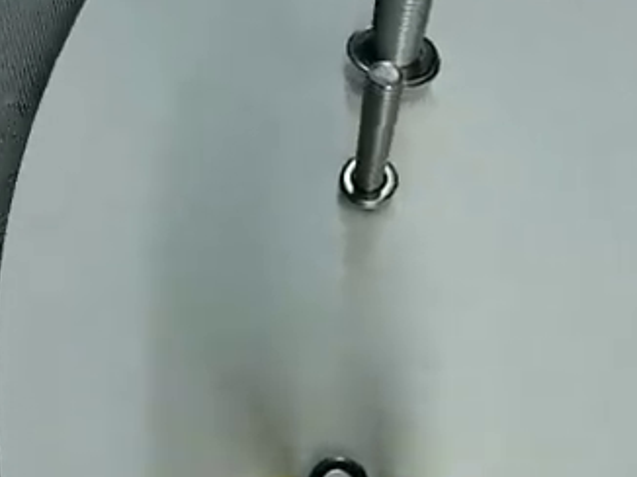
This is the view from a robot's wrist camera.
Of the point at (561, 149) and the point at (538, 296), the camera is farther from the point at (561, 149).
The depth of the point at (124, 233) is 14.5 cm.
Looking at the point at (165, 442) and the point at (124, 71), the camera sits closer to the point at (165, 442).
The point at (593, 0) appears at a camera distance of 20.5 cm.
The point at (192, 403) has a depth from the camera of 12.2 cm.
